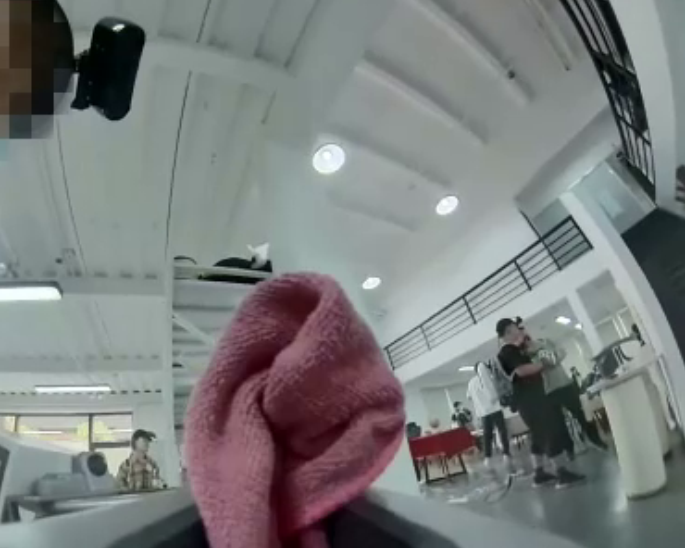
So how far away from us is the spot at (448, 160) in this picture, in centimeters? about 631.7 cm
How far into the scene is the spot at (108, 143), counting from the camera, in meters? about 1.302 m
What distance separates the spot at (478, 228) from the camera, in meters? about 6.700 m
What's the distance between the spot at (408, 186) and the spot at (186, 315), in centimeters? about 621.2 cm
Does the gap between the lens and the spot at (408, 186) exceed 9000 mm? no
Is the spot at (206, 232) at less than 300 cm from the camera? yes
